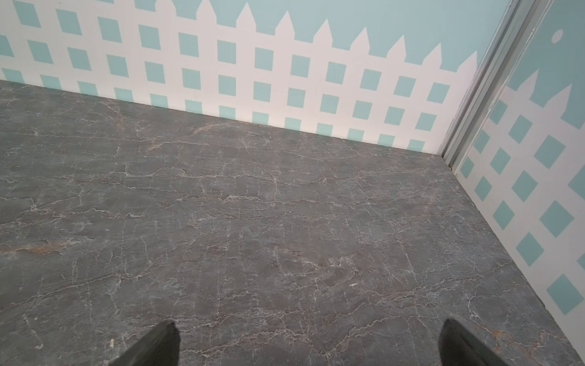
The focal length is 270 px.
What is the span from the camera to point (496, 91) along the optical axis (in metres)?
0.41

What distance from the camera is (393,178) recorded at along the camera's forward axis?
0.38 m

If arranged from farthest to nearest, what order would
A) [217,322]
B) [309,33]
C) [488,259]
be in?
1. [309,33]
2. [488,259]
3. [217,322]

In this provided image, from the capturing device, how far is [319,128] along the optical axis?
498mm

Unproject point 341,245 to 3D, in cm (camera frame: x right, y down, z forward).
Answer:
(5.1, 6.0, 27.3)

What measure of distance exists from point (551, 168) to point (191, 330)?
0.42 metres

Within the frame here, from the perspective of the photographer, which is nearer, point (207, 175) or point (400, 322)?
point (400, 322)

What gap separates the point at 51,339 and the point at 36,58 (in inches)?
19.10

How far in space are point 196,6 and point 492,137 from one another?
19.44 inches

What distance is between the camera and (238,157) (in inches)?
14.56

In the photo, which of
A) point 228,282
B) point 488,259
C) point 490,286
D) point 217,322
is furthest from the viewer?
point 488,259

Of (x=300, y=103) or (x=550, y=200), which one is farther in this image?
(x=300, y=103)

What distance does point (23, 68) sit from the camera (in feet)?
1.57

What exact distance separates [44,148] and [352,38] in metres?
0.43

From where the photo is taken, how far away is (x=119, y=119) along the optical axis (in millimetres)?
403

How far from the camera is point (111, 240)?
0.24 m

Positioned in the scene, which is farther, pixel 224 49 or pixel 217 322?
pixel 224 49

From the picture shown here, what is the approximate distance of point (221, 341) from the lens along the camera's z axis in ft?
0.63

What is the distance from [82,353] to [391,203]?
317 millimetres

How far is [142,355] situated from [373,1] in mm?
454

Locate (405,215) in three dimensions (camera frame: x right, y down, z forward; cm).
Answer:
(14.1, 3.8, 32.3)

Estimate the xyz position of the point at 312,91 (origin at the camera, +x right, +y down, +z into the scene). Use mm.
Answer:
(36, -148, 463)

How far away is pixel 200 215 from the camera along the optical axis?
28.2 centimetres
